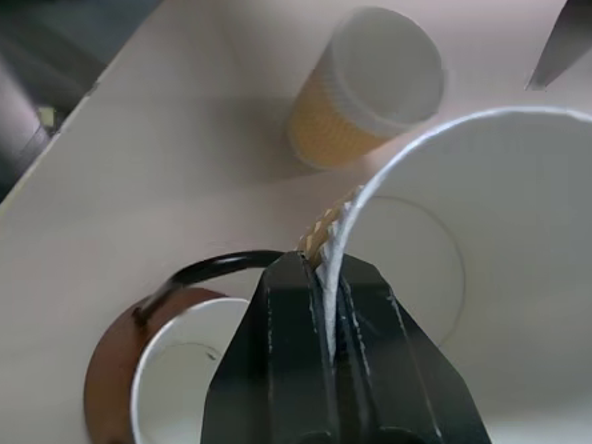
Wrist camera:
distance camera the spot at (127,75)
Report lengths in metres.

About 0.31m

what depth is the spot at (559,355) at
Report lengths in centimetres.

About 12cm

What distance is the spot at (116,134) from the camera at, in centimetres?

About 30cm

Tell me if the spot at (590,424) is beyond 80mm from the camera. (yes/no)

Yes

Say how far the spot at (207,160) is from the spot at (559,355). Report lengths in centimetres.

About 24cm

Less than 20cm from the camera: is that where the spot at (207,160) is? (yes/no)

No

